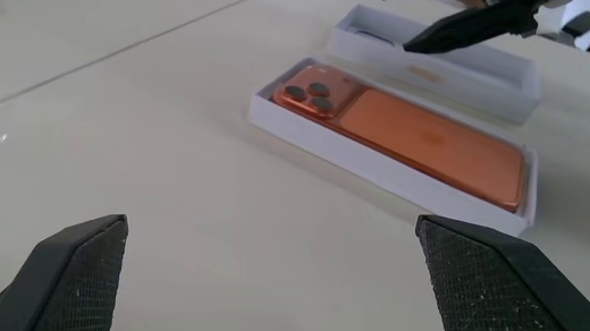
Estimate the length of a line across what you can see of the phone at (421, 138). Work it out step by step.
Actual span ~ 15.9 cm
Endpoints: (287, 80), (525, 184)
Span in pixels = sqrt((525 - 287)**2 + (184 - 80)**2) = 260 px
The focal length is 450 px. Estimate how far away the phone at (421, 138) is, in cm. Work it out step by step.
Depth = focal length * actual span / span in pixels = 450 * 15.9 / 260 = 27.5 cm
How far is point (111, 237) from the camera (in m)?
0.091
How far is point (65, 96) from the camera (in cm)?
27.9
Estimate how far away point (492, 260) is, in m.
0.074
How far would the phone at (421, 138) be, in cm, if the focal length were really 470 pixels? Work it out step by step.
Depth = focal length * actual span / span in pixels = 470 * 15.9 / 260 = 28.7 cm
